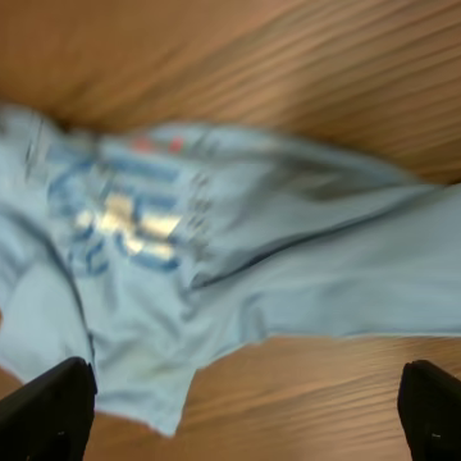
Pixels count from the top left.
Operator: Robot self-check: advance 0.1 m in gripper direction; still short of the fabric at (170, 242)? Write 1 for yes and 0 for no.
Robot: 1
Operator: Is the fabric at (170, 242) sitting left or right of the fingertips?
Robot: left
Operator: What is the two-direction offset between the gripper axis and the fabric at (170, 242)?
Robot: 0.058 m left and 0.068 m down
